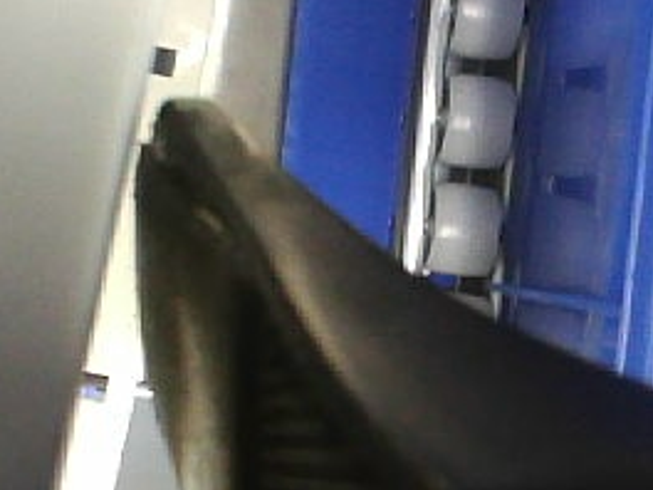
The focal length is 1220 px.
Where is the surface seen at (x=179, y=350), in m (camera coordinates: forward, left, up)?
(0.112, 0.014, -0.010)

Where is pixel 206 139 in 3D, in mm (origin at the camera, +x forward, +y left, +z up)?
(111, 11, 10)

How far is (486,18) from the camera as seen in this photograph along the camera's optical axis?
1.217ft

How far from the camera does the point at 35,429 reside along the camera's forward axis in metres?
0.081

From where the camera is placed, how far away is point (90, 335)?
8.4cm

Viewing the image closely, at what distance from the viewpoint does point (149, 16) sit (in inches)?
3.23

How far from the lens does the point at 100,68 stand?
0.082 meters

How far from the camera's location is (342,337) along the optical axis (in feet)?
0.255

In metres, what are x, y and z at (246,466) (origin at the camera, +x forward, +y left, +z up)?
(0.091, 0.006, -0.017)

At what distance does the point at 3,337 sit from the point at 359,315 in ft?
0.078

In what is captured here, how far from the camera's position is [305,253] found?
8.9 centimetres

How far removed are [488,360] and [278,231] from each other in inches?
0.93

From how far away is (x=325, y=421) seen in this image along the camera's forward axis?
7.3 cm

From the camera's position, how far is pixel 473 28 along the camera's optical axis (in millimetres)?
373

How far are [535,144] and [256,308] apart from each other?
0.271 meters

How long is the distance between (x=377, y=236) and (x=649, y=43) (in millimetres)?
177
